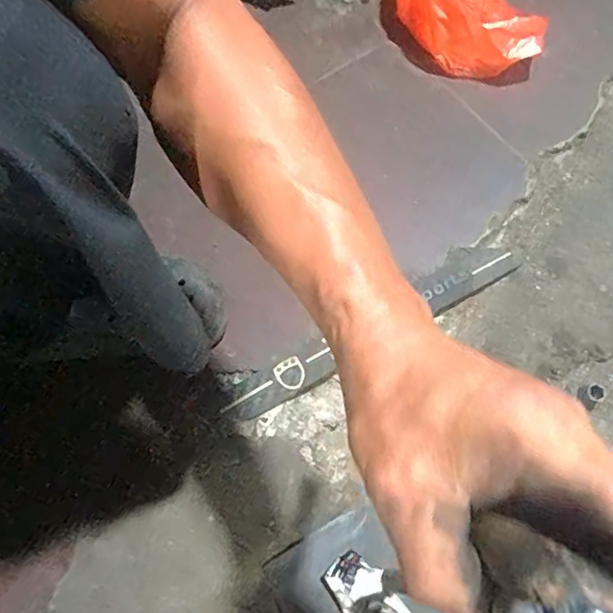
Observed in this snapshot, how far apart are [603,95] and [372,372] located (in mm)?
621

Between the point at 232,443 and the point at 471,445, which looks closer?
the point at 471,445

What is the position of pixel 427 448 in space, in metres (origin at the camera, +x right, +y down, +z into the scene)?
(0.039, 0.045, 0.163)

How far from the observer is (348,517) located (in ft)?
1.690

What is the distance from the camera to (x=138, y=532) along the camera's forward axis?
0.480 metres

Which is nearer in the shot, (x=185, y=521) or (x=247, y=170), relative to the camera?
(x=247, y=170)

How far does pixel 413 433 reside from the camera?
0.168 meters

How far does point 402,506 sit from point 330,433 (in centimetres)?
37.2

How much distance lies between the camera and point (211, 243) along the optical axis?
0.596 meters

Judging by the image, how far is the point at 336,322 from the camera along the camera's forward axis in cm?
21.0

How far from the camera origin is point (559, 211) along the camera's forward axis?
1.912ft

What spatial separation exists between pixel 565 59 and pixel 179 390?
610 millimetres

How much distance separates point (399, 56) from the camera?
2.215 feet

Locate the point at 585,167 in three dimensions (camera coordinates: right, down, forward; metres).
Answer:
(0.332, -0.165, 0.593)

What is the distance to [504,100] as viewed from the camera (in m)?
0.624

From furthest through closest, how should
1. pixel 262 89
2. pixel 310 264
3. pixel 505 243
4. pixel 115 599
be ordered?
1. pixel 505 243
2. pixel 115 599
3. pixel 262 89
4. pixel 310 264

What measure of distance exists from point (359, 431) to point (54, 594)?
0.427 m

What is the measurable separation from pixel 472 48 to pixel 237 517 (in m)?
0.593

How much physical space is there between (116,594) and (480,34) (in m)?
0.704

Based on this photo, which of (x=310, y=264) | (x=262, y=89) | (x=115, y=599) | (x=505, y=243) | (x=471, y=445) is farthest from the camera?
(x=505, y=243)

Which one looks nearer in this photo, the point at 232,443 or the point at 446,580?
the point at 446,580

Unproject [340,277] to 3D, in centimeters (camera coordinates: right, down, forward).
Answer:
(1.4, -1.2, 21.3)

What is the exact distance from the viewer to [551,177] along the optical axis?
0.591m
